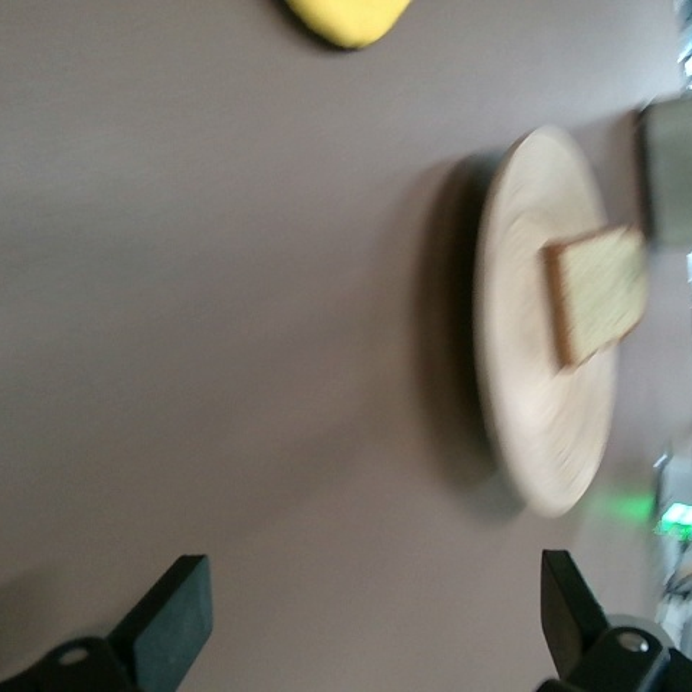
Q: Does the TCP fall short of the bread near (x=597, y=270) after 0.6 m along its heading?
A) No B) Yes
A: A) No
Q: Sideways distance, fingertips to the bread near (x=597, y=270)?
A) left 0.19 m B) right 0.19 m
A: B) right 0.19 m
Q: Is moving up or moving down in the wrist cam view what aims the gripper at the bread near (x=597, y=270)?
A) up B) down
A: A) up
